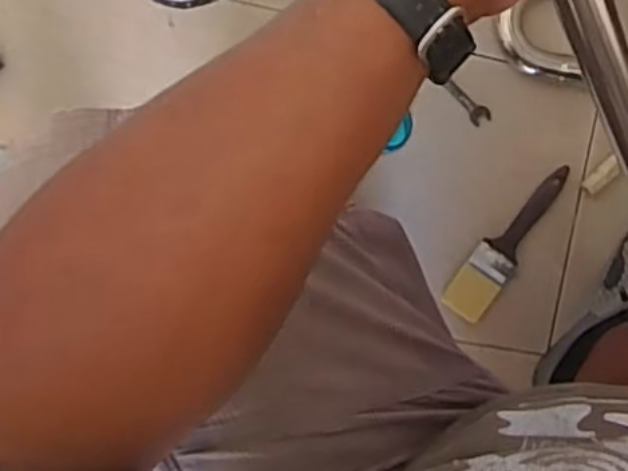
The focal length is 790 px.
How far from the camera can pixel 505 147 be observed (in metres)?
0.812

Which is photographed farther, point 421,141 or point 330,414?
point 421,141

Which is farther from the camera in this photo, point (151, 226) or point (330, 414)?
point (330, 414)

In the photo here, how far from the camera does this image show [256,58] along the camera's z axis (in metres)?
0.296

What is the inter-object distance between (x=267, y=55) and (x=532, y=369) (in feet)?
2.021

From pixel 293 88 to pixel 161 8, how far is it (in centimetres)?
56.1

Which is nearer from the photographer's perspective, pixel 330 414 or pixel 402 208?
pixel 330 414

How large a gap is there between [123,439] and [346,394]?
137 millimetres

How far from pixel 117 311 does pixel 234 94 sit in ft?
0.272

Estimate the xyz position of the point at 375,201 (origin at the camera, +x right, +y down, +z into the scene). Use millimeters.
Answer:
(67, -35, 820)

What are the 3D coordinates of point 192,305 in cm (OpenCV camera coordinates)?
(-3.8, 2.3, 28.8)

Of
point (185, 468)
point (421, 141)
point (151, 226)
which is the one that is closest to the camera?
point (151, 226)

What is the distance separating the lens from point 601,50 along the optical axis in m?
0.347

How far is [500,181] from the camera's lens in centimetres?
81.6

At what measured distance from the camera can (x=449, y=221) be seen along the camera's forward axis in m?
0.821

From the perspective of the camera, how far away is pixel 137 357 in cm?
28.7

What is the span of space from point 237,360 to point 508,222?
0.556 metres

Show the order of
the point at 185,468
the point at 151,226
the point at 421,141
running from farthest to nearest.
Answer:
the point at 421,141, the point at 185,468, the point at 151,226

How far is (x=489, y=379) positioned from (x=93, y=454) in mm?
270

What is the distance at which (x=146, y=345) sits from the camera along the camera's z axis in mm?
287

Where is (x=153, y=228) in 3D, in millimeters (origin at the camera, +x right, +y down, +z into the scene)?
(-51, -3, 287)

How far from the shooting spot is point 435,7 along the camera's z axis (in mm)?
288

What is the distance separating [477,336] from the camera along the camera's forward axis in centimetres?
82.9
